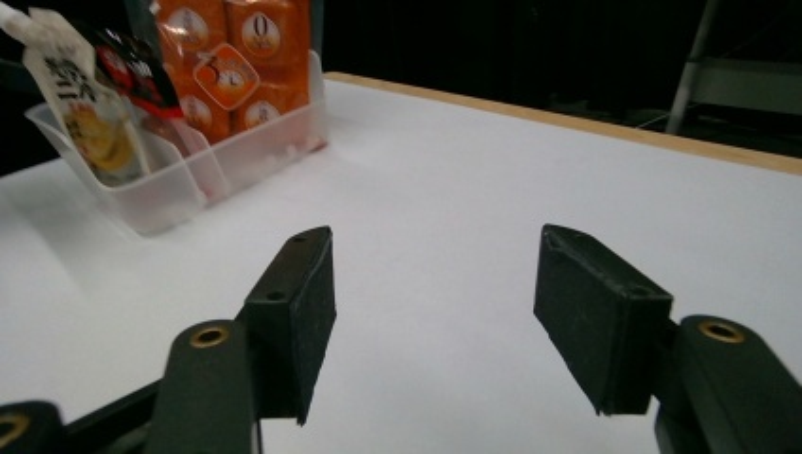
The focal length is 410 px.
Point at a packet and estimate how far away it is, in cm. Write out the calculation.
Position in the image: (87, 106)
Edges: (47, 103), (94, 75)
Span in pixels = √((94 - 47)² + (103 - 75)²) = 55 px
Physical span ≈ 4.3 cm
Distance = focal length · physical span / span in pixels = 410 · 4.3 / 55 = 32.1 cm
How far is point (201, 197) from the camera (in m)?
0.359
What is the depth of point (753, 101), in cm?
136.6
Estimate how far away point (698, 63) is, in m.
1.387
